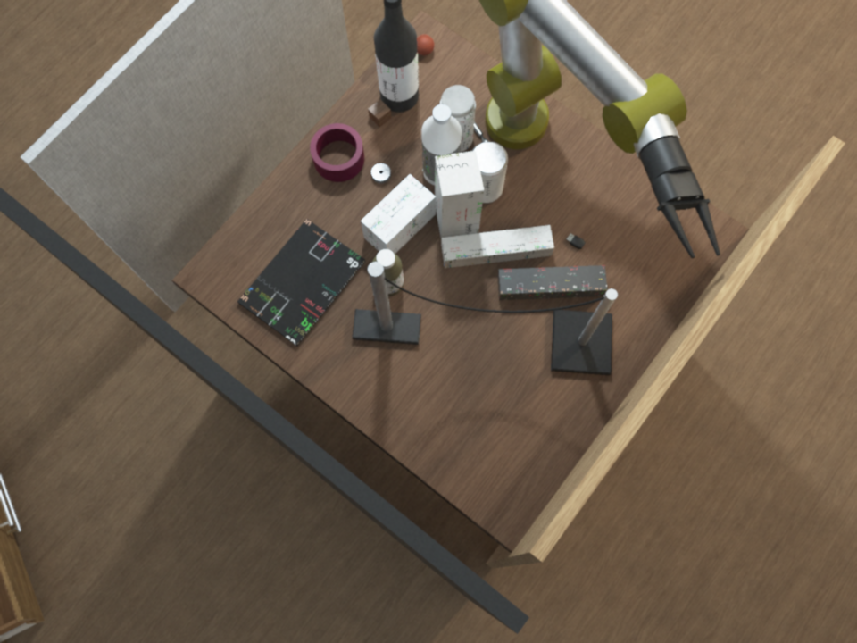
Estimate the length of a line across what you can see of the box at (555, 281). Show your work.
Real span ≈ 19.2 cm
Edge pixels: (498, 284), (606, 280)
Apparent span = √((606 - 498)² + (284 - 280)²) = 108 px
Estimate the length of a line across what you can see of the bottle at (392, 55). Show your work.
Real span ≈ 7.2 cm
Edge pixels: (376, 57), (417, 54)
Apparent span = √((417 - 376)² + (57 - 54)²) = 41 px
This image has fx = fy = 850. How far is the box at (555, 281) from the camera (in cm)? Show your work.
Distance from the camera = focal length × real span / apparent span = 850 × 19.2 / 108 = 151.1 cm
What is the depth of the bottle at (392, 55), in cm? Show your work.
Distance from the camera = focal length × real span / apparent span = 850 × 7.2 / 41 = 149.3 cm
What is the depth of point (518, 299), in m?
1.54
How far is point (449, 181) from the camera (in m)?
1.40
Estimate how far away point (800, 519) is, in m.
2.07
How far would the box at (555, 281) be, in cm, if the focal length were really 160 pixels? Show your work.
Distance from the camera = focal length × real span / apparent span = 160 × 19.2 / 108 = 28.4 cm
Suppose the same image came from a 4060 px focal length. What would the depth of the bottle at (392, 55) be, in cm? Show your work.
Distance from the camera = focal length × real span / apparent span = 4060 × 7.2 / 41 = 713.0 cm
